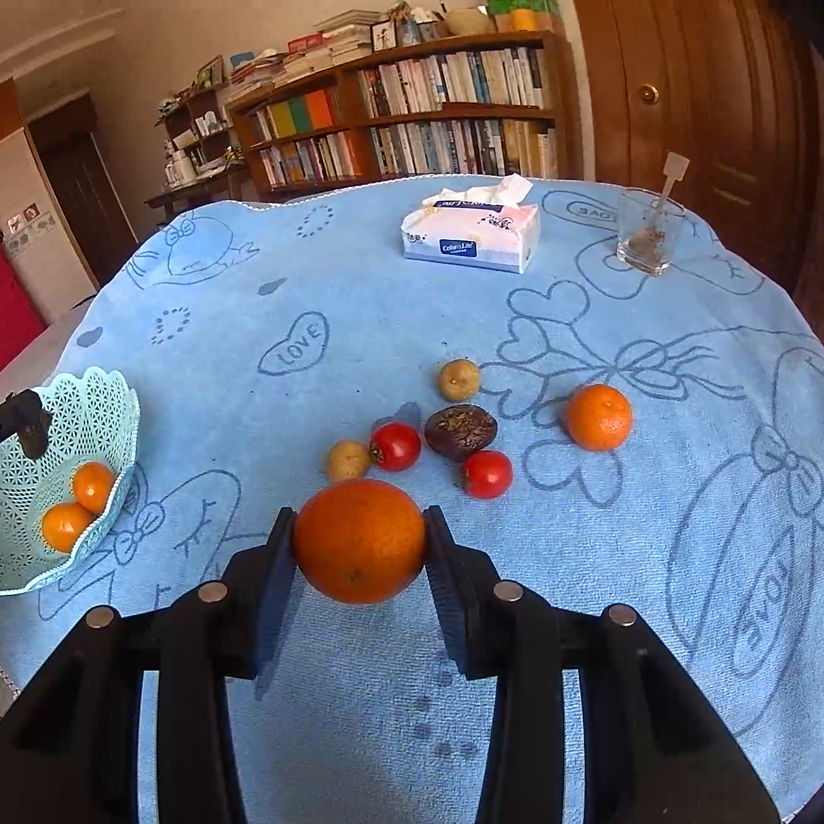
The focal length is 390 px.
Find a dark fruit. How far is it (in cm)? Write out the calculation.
Position in the image: (464, 430)
Edges: (431, 448), (488, 413)
Apparent span = √((488 - 431)² + (448 - 413)²) = 67 px
Actual span ≈ 3.7 cm
Distance = focal length × actual span / apparent span = 390 × 3.7 / 67 = 21.5 cm
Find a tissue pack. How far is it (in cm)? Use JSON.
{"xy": [482, 235], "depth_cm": 31.9}
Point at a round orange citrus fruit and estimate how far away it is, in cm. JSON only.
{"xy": [358, 536], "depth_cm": 10.1}
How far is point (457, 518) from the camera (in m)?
0.196
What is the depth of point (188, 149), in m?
2.002
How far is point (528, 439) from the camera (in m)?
0.216
